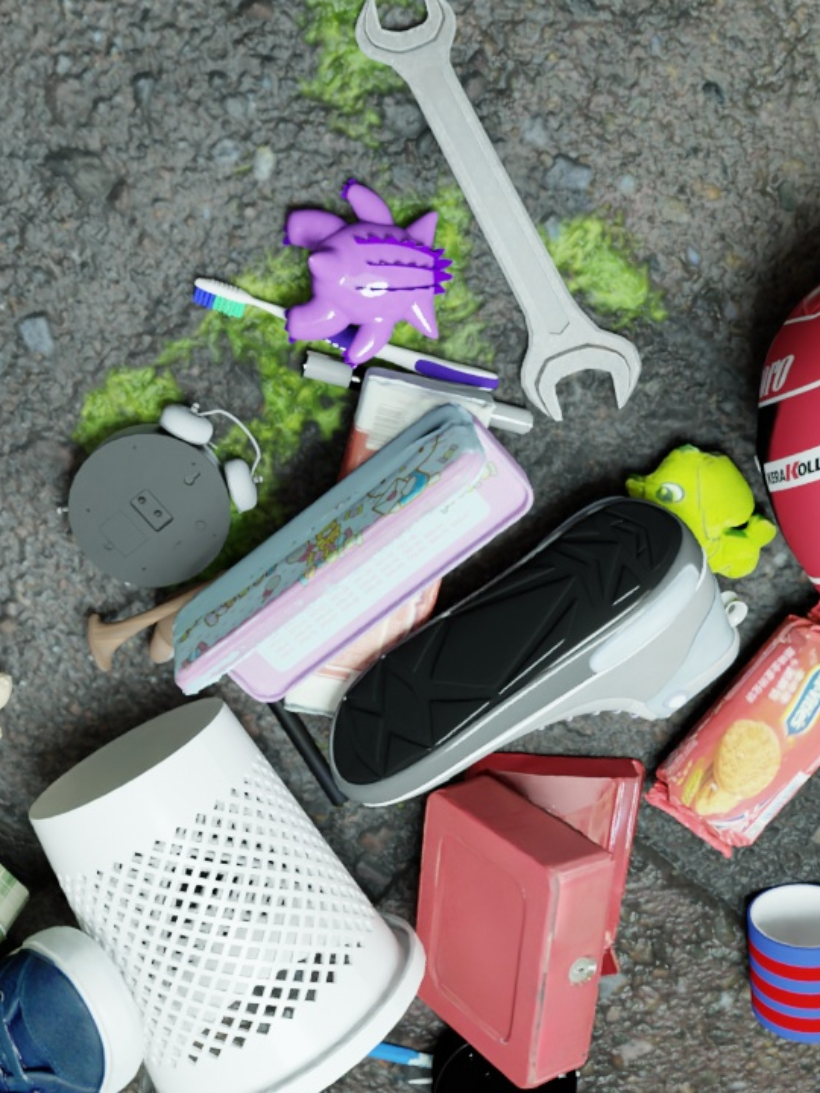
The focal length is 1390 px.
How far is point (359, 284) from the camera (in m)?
0.753
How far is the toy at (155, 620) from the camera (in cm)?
85.4
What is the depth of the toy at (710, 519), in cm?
85.5
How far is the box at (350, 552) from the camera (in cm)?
77.1
